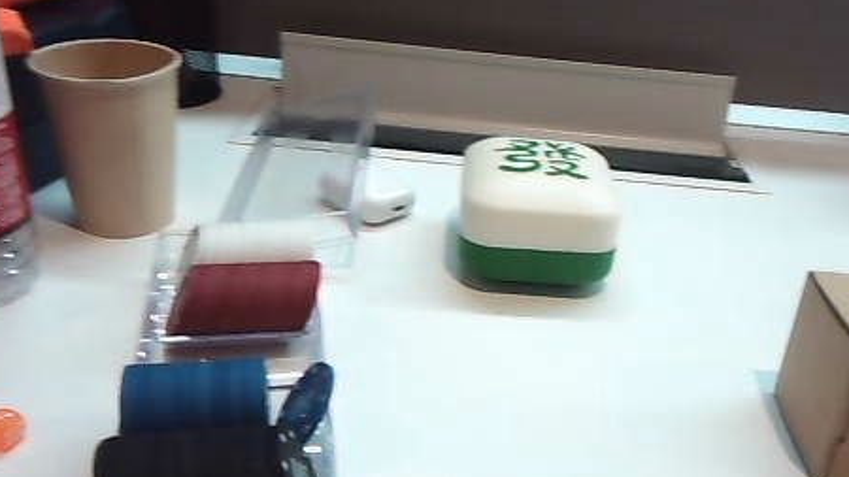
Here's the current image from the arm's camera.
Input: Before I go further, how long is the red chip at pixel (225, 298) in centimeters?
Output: 6.0cm
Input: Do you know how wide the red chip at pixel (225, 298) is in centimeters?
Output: 3.3cm
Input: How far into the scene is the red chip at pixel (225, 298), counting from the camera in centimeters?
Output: 37.9cm
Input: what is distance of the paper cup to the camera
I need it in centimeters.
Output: 43.2cm
